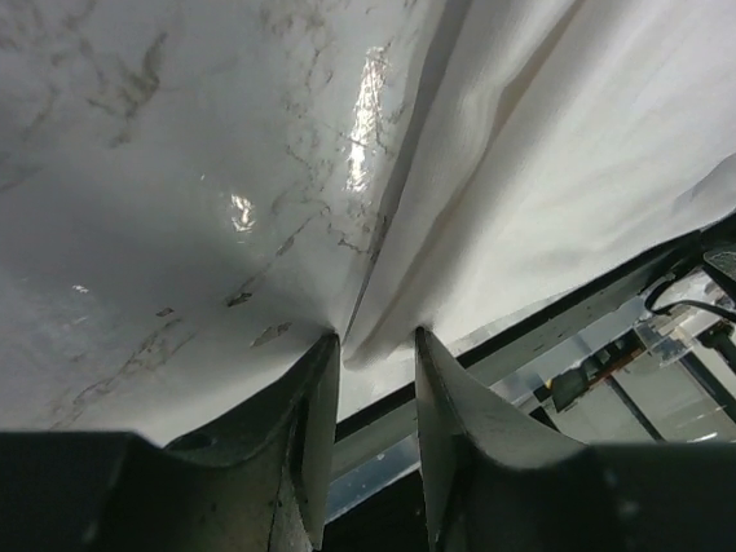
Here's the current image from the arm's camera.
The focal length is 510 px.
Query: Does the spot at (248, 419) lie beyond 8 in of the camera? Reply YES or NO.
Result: NO
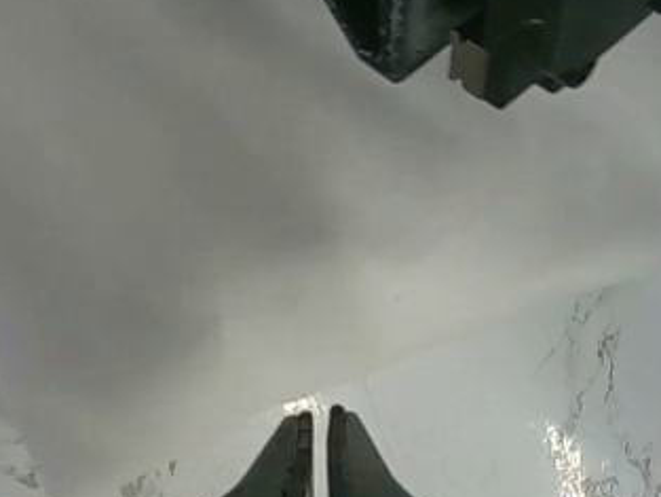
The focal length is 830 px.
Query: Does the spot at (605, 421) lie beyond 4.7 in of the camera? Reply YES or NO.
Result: YES
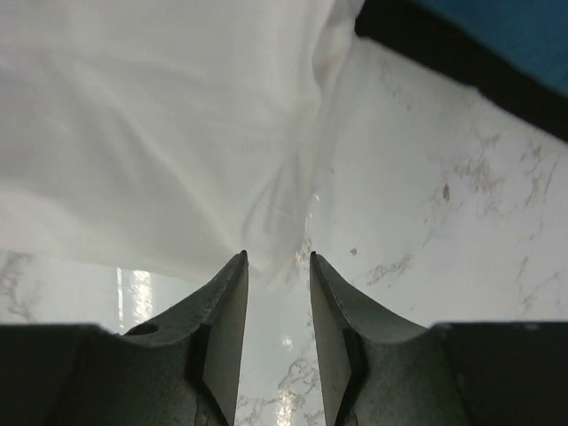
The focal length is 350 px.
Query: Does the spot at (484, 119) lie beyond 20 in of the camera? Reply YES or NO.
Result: NO
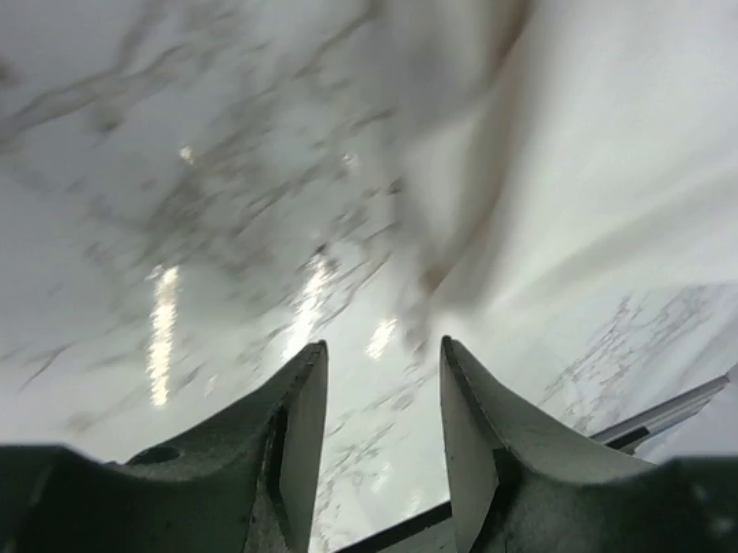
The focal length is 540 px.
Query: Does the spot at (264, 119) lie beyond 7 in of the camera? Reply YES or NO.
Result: NO
